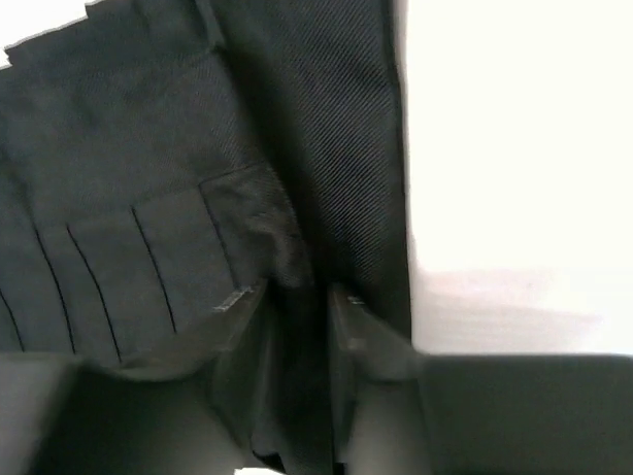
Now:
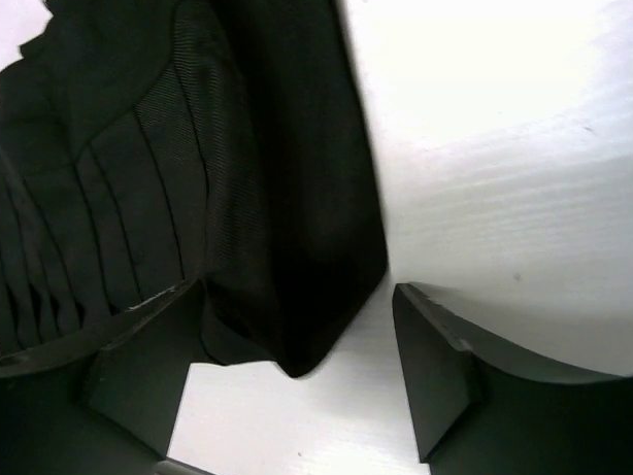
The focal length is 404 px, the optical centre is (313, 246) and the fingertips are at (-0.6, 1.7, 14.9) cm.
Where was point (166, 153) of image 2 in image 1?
[174, 265]
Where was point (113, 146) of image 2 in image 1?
[98, 239]
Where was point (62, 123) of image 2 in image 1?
[23, 180]
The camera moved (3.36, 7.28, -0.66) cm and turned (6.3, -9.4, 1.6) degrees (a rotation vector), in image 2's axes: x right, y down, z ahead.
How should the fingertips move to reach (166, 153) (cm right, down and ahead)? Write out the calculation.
Same point in image 1: (174, 265)
Lens distortion: small
With the camera's turn undone = (174, 265) rotated by (-6.3, 9.4, -1.6) degrees = (245, 311)
Shift in y = 311 - 153 = 158 px
Pixels from centre = 311 - 246 = 65 px
Depth = (focal length · move down - pixels from centre · move ahead) / shift = (404 · 7.28 - 65 · (-0.66)) / 158 = (2941.12 - (-42.9)) / 158 = 2984.02 / 158 = 18.9 cm
Right of the camera = (x - centre x) · depth / focal length = (166 - 313) · 18.9 / 404 = -6.9 cm
Down from the camera = (y - centre y) · depth / focal length = (153 - 246) · 18.9 / 404 = -4.4 cm
Offset = (right, down, depth) - fingertips = (-6.9, -4.4, 18.9) - (-0.6, 1.7, 14.9) = (-6.3, -6.1, 4.0) cm
Between the fingers? no
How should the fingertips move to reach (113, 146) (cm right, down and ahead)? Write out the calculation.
Same point in image 1: (98, 239)
Lens distortion: small
With the camera's turn undone = (98, 239) rotated by (-6.3, 9.4, -1.6) degrees = (177, 287)
Shift in y = 287 - 146 = 141 px
Pixels from centre = 287 - 246 = 41 px
Depth = (focal length · move down - pixels from centre · move ahead) / shift = (404 · 7.28 - 41 · (-0.66)) / 141 = (2941.12 - (-27.06)) / 141 = 2968.18 / 141 = 21.1 cm
Right of the camera = (x - centre x) · depth / focal length = (113 - 313) · 21.1 / 404 = -10.4 cm
Down from the camera = (y - centre y) · depth / focal length = (146 - 246) · 21.1 / 404 = -5.2 cm
Offset = (right, down, depth) - fingertips = (-10.4, -5.2, 21.1) - (-0.6, 1.7, 14.9) = (-9.8, -6.9, 6.2) cm
Between the fingers? no
